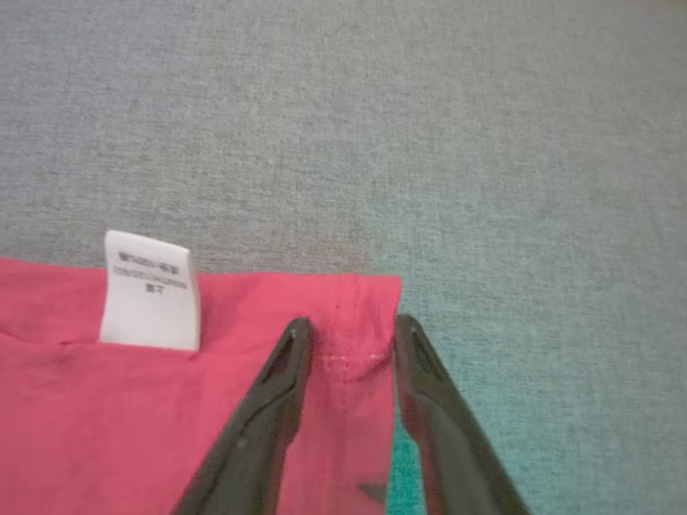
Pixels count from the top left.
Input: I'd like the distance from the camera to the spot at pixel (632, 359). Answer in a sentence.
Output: The depth is 14.1 centimeters.
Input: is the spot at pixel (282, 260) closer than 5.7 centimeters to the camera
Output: No
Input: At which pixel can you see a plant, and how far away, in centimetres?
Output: No plant in view, so I can't say.
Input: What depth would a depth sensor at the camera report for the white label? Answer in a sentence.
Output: I'd say 10.2 centimeters.
